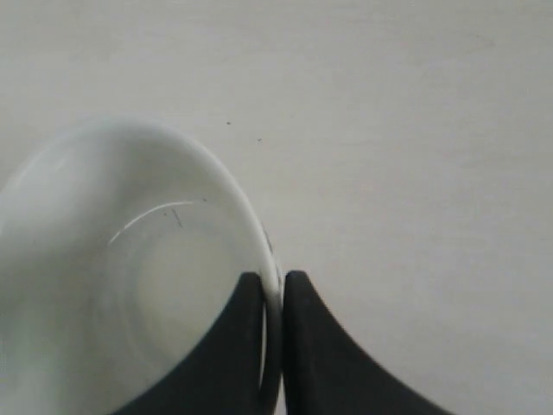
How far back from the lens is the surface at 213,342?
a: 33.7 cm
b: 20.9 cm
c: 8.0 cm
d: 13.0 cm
c
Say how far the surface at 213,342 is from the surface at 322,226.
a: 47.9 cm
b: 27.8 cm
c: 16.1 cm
c
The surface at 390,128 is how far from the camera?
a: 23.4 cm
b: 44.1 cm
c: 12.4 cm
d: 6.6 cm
a
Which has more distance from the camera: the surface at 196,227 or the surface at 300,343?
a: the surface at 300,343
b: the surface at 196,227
b
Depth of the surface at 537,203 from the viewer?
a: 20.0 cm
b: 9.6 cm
a
